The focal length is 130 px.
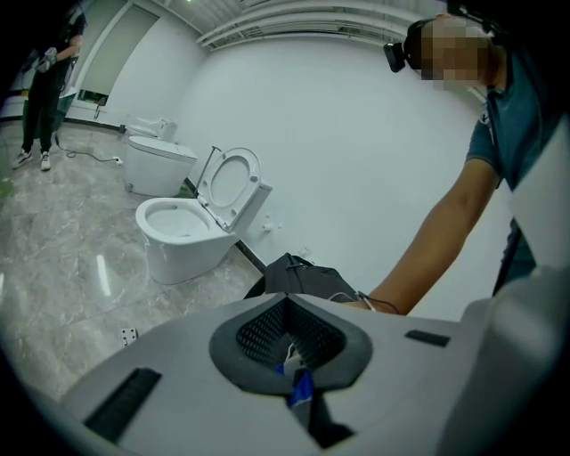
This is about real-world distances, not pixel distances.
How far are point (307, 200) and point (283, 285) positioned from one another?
0.737 meters

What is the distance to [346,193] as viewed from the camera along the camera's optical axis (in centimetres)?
84.9

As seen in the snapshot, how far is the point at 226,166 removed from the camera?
0.696 m

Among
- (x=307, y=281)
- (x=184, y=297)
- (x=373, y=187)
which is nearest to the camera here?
(x=307, y=281)

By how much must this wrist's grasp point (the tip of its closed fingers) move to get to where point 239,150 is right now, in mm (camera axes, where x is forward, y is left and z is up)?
(551, 243, 474)

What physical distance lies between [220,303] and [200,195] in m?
0.675

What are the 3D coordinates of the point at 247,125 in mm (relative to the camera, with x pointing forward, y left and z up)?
(1122, 345, 1017)

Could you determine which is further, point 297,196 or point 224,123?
point 224,123

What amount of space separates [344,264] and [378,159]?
762mm

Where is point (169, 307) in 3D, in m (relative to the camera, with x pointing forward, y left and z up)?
(0.509, 0.576, -0.411)

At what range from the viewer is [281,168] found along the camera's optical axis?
1023 millimetres

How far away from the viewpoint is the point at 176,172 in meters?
1.046

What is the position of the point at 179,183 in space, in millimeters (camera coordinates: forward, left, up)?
(1146, 1048, 458)

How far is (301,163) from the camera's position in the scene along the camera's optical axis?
37.69 inches

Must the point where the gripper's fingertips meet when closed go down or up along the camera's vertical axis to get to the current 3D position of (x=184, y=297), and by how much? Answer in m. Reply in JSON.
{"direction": "down", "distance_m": 0.340}

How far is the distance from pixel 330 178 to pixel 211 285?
1.086m

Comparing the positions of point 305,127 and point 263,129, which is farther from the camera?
point 263,129

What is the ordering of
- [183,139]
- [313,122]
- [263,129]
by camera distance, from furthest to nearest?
[183,139]
[263,129]
[313,122]

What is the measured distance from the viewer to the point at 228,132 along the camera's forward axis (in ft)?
3.984

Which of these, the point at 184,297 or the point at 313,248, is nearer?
the point at 184,297

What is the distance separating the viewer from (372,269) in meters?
0.804

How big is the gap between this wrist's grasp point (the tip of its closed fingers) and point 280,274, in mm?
281

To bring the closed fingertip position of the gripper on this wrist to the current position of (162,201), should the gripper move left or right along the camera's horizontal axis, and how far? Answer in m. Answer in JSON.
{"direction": "left", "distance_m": 0.637}

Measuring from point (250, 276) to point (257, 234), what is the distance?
0.359m

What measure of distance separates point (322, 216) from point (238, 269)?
0.780 meters

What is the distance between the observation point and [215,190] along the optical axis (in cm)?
72.5

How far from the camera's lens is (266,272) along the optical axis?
446 mm
